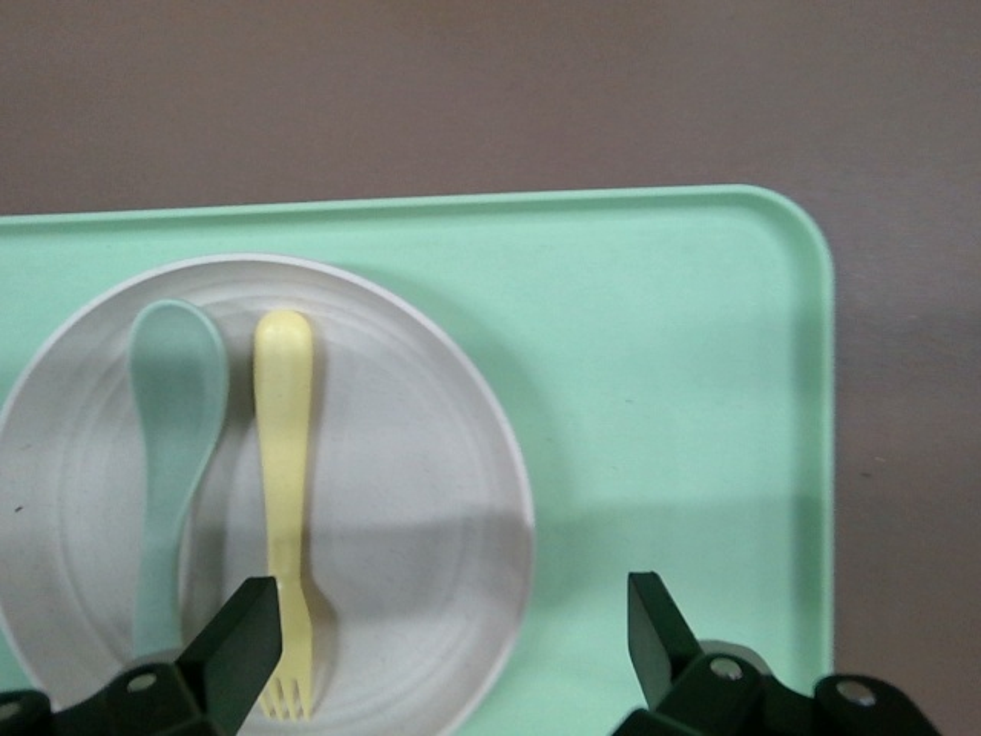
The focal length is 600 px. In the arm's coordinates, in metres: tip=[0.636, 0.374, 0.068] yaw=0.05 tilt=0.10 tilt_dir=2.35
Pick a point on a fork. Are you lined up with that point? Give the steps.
Fork: at (288, 491)
Going straight down, the gripper lands at: (475, 519)
Offset right in the image ≈ -0.068 m
Offset up in the image ≈ 0.013 m
Image right, in the arm's axes = (cos(yaw), sin(yaw)) = (cos(0.05), sin(0.05)) = (0.999, 0.050)
Image up, in the arm's axes = (-sin(yaw), cos(yaw)) = (-0.050, 0.999)
Move = offset right × image right + offset up × image up = -0.068 × (0.999, 0.050) + 0.013 × (-0.050, 0.999) = (-0.069, 0.010) m
Goal = tip + move = (0.636, 0.374) + (-0.069, 0.010) = (0.567, 0.384) m
Distance to move = √((-0.069)² + 0.010²) = 0.070 m
Lined up (within 0.02 m)? 0.070 ≥ 0.02, so no
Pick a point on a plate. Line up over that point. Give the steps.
Plate: at (399, 506)
Going straight down, the gripper lands at: (475, 519)
Offset right in the image ≈ -0.030 m
Offset up in the image ≈ 0.004 m
Image right, in the arm's axes = (cos(yaw), sin(yaw)) = (cos(0.05), sin(0.05)) = (0.999, 0.050)
Image up, in the arm's axes = (-sin(yaw), cos(yaw)) = (-0.050, 0.999)
Move = offset right × image right + offset up × image up = -0.030 × (0.999, 0.050) + 0.004 × (-0.050, 0.999) = (-0.030, 0.002) m
Goal = tip + move = (0.636, 0.374) + (-0.030, 0.002) = (0.606, 0.376) m
Distance to move = √((-0.030)² + 0.002²) = 0.030 m
Lined up to begin with (within 0.02 m)? 0.030 ≥ 0.02, so no
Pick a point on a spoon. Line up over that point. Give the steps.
Spoon: at (166, 460)
Going straight down, the gripper lands at: (475, 519)
Offset right in the image ≈ -0.113 m
Offset up in the image ≈ 0.026 m
Image right, in the arm's axes = (cos(yaw), sin(yaw)) = (cos(0.05), sin(0.05)) = (0.999, 0.050)
Image up, in the arm's axes = (-sin(yaw), cos(yaw)) = (-0.050, 0.999)
Move = offset right × image right + offset up × image up = -0.113 × (0.999, 0.050) + 0.026 × (-0.050, 0.999) = (-0.114, 0.020) m
Goal = tip + move = (0.636, 0.374) + (-0.114, 0.020) = (0.522, 0.394) m
Distance to move = √((-0.114)² + 0.020²) = 0.116 m
Lined up to begin with (within 0.02 m)? 0.116 ≥ 0.02, so no
